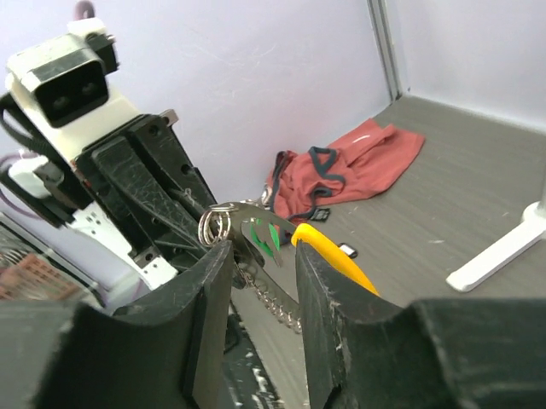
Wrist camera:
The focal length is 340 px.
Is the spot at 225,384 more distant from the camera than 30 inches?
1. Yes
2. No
2
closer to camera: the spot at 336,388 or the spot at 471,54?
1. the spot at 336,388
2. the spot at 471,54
1
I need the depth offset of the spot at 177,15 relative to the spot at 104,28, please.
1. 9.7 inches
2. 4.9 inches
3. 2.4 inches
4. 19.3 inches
4
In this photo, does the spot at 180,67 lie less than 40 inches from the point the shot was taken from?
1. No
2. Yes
2
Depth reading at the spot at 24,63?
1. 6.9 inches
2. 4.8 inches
1
